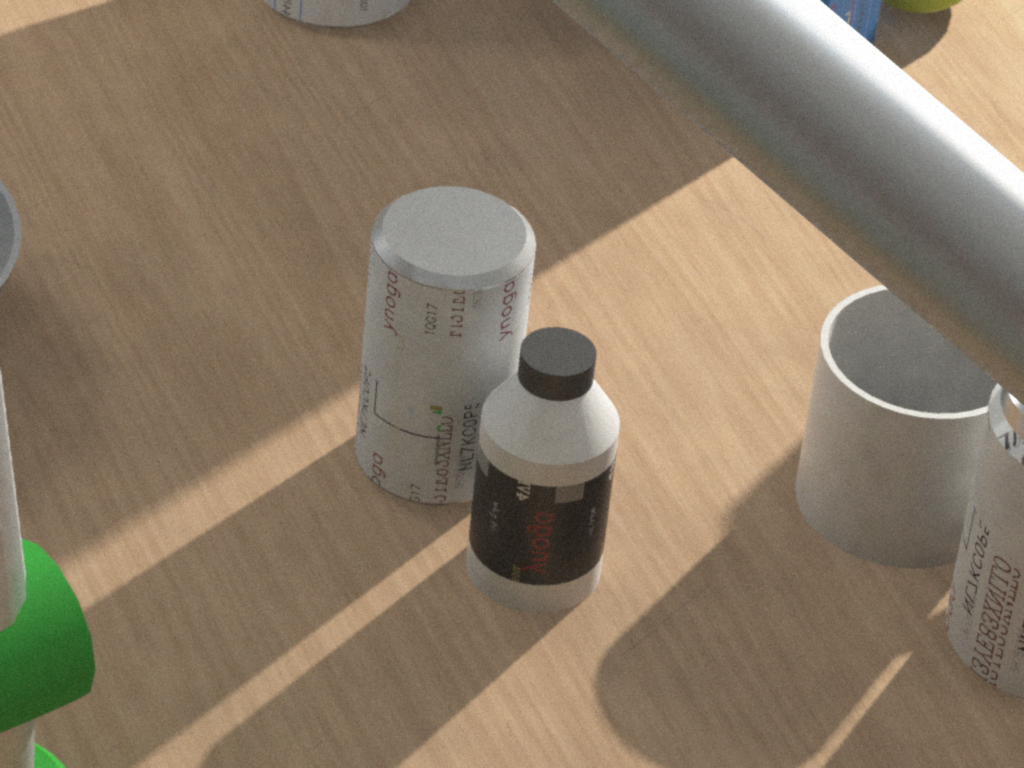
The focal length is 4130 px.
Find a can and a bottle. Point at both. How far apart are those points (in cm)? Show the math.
Can: at (439, 336), depth ~ 164.5 cm
Bottle: at (543, 478), depth ~ 161.8 cm
Difference across the image ~ 7.0 cm
Depth difference = 164.5 - 161.8 = 2.7 cm
Straight-line distance = sqrt(difference across the image**2 + depth difference**2) = sqrt(7.0**2 + 2.7**2) = 7.5 cm
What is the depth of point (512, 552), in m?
1.646
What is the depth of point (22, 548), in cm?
144.9
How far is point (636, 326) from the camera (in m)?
1.810
